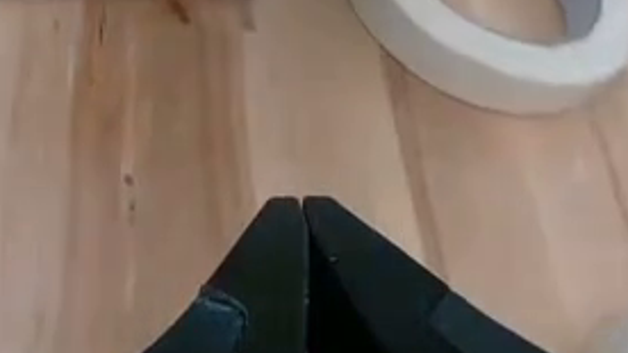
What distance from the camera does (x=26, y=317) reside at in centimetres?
17.3

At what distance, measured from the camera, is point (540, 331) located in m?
0.220

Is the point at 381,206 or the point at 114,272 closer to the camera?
the point at 114,272

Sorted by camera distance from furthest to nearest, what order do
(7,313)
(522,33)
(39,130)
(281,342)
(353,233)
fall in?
(522,33) → (39,130) → (7,313) → (353,233) → (281,342)

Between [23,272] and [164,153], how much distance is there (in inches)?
2.03

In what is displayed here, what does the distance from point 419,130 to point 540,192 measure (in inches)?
1.69

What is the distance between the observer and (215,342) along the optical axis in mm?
65

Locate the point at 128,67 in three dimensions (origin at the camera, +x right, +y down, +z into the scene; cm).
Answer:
(-5.7, -3.3, 21.9)

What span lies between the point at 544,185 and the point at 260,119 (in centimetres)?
9.6

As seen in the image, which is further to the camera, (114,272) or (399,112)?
(399,112)

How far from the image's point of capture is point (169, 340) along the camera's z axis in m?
0.066

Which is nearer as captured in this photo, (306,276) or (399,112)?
(306,276)

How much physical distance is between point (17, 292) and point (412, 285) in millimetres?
128

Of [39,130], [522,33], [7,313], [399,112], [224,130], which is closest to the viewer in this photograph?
[7,313]

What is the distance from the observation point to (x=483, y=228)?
232 mm

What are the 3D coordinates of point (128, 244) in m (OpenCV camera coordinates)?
(-0.049, 0.018, 0.191)

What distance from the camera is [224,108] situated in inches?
8.78

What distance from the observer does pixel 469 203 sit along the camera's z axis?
235mm

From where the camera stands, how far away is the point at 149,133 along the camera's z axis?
8.27 inches

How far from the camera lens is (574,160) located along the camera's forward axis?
259 mm

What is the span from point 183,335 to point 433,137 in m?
0.187

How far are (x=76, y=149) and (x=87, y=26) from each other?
4.5 cm

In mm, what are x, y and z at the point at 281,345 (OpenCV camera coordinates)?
(-3, 14, 65)
